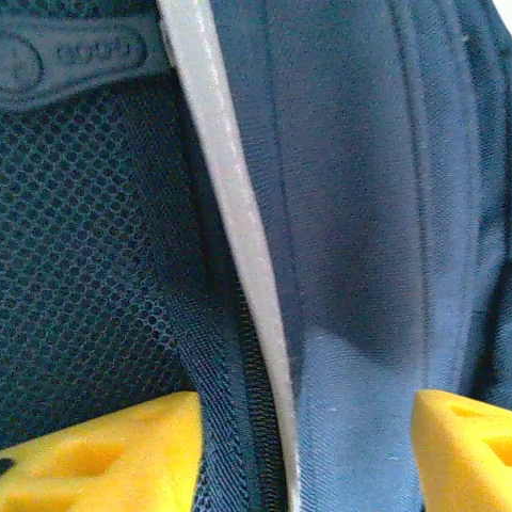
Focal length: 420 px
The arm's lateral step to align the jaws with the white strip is 2.0 centimetres left.
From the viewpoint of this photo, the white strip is 6.7 centimetres away.
